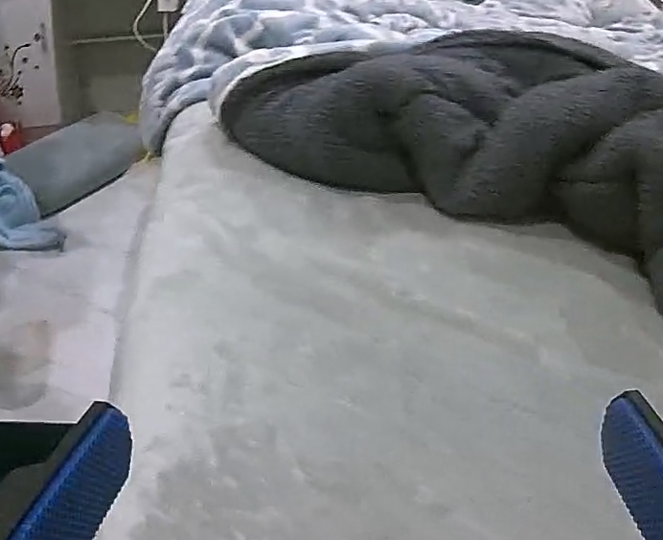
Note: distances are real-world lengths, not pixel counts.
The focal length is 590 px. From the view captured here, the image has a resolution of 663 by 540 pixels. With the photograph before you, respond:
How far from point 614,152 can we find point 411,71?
20.6 cm

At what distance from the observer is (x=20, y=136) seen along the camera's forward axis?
1.609 metres

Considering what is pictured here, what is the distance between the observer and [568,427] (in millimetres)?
334

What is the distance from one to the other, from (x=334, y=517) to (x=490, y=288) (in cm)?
24.2

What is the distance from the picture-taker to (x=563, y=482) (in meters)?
0.298

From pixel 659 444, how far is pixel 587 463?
9.97 inches

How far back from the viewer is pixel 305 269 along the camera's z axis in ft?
1.545

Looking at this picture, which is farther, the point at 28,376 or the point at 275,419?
the point at 28,376

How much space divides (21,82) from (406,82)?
59.60 inches

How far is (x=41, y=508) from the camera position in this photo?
0.255 ft

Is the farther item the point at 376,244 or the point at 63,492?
the point at 376,244

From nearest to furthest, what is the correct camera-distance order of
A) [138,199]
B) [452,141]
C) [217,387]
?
[217,387] < [452,141] < [138,199]

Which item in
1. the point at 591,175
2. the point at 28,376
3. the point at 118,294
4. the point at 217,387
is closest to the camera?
the point at 217,387

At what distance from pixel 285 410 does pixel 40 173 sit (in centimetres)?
132.7

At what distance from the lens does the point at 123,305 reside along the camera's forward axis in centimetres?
111.6

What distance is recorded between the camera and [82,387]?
0.934 meters

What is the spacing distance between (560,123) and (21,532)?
50.9 centimetres

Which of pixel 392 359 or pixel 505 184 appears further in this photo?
pixel 505 184

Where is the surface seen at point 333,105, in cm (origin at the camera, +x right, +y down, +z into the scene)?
(0.2, -15.8, 55.1)

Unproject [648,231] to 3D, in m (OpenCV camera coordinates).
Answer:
(0.267, -0.029, 0.445)

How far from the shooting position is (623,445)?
10.1cm

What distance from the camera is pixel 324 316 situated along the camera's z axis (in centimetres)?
42.2

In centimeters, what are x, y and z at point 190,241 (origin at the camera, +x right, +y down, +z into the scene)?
(-12.7, -2.5, 51.6)
